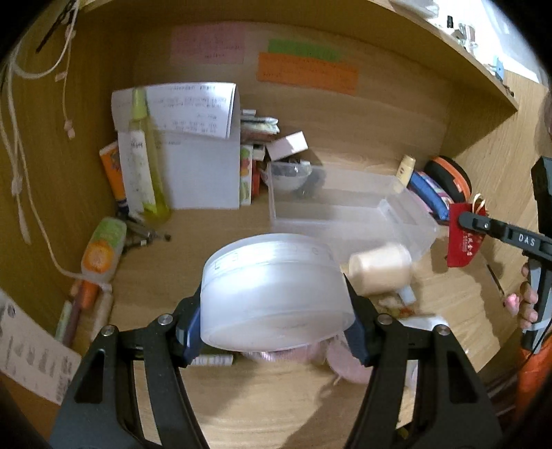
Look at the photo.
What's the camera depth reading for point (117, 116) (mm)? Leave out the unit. 235
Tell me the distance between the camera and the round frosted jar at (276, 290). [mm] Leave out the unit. 69
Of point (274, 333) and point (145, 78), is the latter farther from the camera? Yes
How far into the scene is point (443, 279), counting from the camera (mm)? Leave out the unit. 274
